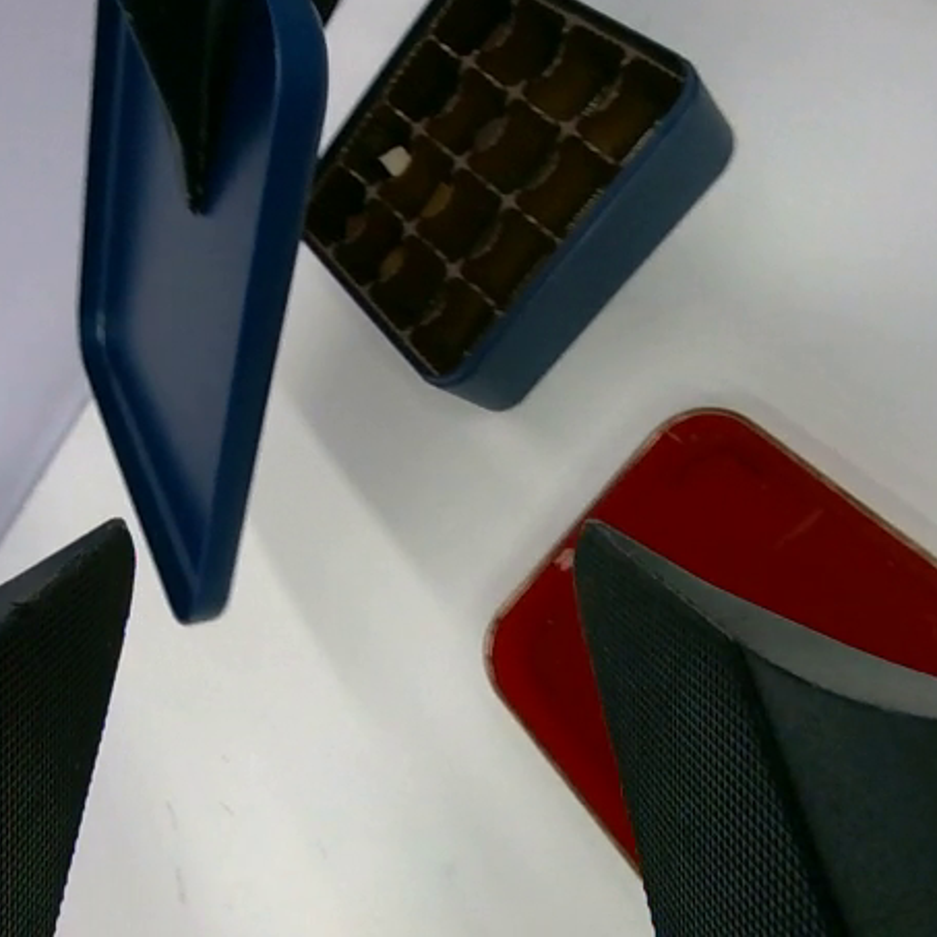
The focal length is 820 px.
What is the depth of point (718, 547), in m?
0.348
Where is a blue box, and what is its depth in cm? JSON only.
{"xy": [528, 145], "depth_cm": 40.9}
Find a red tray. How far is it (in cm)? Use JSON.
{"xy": [712, 493], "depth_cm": 35.4}
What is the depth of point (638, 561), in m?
0.121
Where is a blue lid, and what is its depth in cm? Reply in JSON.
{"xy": [185, 290], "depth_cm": 26.5}
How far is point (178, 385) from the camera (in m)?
0.277
